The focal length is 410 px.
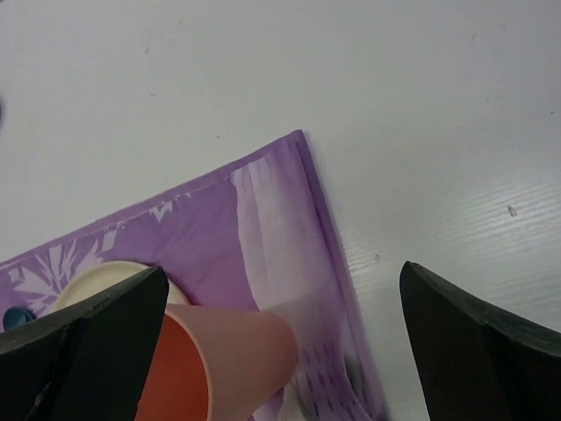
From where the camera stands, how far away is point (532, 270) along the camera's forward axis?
241 millimetres

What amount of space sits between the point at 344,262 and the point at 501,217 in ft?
0.355

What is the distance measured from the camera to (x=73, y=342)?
9.2cm

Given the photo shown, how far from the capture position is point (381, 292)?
10.98 inches

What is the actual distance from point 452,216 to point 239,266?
16.2cm

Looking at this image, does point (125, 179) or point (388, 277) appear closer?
point (388, 277)

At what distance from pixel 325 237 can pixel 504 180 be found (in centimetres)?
12.5

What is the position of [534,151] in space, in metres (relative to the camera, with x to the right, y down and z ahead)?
(0.162, -0.038, 0.252)

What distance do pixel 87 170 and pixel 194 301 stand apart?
19.6 centimetres

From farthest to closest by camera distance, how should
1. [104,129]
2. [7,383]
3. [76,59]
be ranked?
[76,59] > [104,129] > [7,383]

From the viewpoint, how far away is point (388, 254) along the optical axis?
281 millimetres

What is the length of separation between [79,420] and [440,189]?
0.246 meters

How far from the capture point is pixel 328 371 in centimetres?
27.7

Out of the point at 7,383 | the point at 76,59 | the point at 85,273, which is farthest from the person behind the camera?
the point at 76,59

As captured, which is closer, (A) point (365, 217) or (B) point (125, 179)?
(A) point (365, 217)

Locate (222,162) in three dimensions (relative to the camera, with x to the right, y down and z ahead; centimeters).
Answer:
(-5.0, -4.1, 35.5)

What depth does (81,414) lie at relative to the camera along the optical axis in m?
0.094

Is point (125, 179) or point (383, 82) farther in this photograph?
point (125, 179)

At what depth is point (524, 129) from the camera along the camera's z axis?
257 millimetres

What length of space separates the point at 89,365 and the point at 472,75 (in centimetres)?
28.5

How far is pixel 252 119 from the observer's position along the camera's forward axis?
0.350 metres

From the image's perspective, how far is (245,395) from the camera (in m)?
0.210

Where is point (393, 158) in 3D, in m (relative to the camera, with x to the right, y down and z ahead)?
(0.081, -0.037, 0.291)
